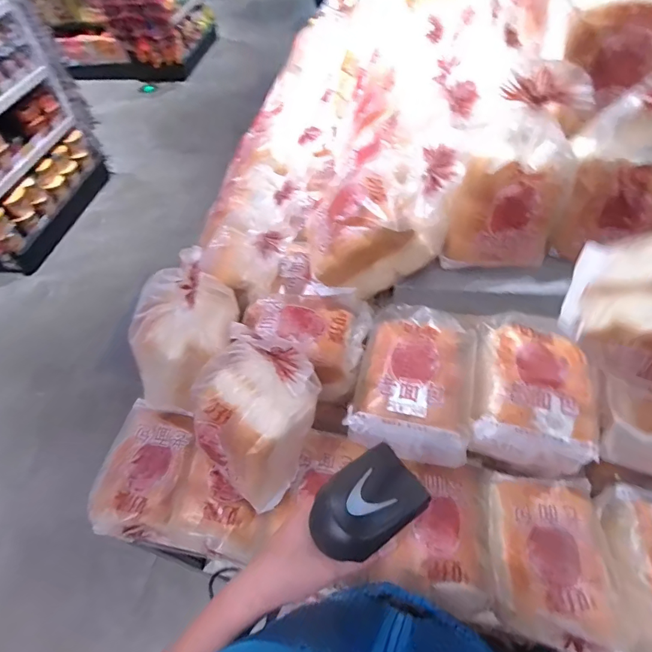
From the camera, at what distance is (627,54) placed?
48.0cm

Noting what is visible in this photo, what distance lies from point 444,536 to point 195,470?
354mm

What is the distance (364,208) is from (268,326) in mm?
216

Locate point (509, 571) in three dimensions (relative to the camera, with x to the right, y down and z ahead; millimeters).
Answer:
(230, 309, 532)

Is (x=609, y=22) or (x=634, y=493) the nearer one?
(x=609, y=22)

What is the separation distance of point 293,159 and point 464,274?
0.436 metres

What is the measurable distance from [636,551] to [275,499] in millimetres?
467

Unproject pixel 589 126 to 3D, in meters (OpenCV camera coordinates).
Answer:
(0.323, -0.245, 0.519)

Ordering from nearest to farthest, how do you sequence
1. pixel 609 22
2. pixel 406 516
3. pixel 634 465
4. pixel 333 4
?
pixel 406 516, pixel 609 22, pixel 634 465, pixel 333 4

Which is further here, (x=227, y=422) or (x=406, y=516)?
(x=227, y=422)

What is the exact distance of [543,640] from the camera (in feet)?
1.610

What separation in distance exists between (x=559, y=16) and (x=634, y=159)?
19.6 cm

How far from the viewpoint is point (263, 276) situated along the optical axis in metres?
0.650

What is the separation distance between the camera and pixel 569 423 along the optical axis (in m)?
0.524

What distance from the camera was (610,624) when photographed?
1.598 feet

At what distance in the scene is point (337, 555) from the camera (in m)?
0.347

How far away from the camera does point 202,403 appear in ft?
1.687

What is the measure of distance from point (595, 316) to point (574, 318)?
0.064 feet

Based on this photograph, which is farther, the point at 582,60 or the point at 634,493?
the point at 634,493

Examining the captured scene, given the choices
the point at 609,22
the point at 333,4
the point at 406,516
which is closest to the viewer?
the point at 406,516

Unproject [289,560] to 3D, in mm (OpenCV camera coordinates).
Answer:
(-31, 199, 358)

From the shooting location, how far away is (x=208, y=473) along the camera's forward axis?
60.7 cm

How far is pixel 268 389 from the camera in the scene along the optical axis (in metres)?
0.490
